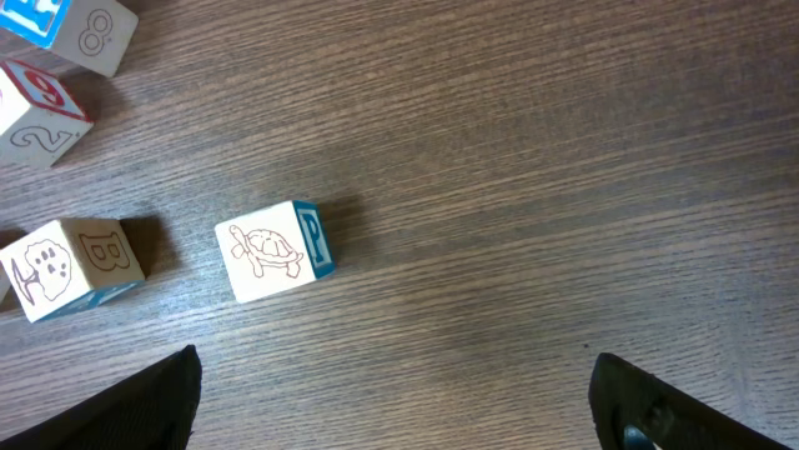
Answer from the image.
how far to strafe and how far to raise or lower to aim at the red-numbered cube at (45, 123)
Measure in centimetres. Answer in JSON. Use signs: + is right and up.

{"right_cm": -14.2, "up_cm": 4.1}

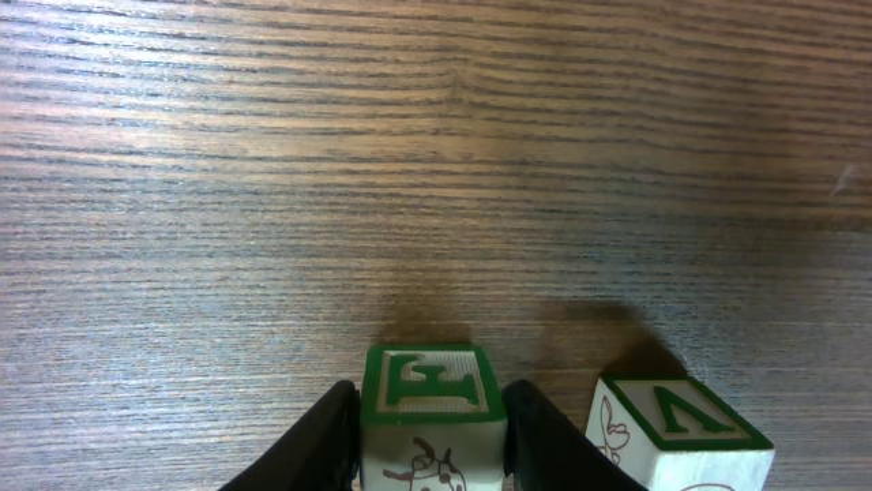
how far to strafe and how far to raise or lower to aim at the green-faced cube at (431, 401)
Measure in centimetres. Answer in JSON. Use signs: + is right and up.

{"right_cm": 0.0, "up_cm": 0.4}

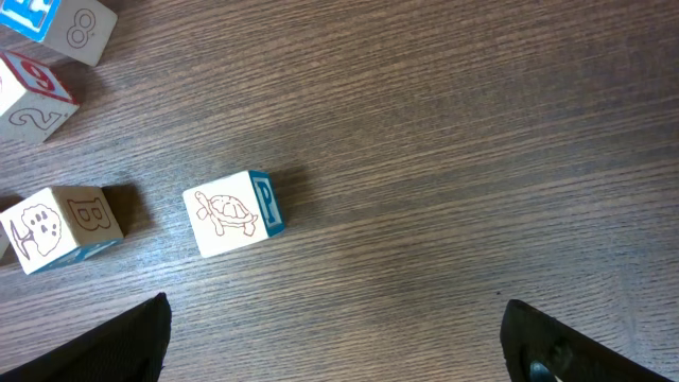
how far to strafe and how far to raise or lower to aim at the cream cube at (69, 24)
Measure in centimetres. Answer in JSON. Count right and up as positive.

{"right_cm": -12.4, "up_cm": 7.5}

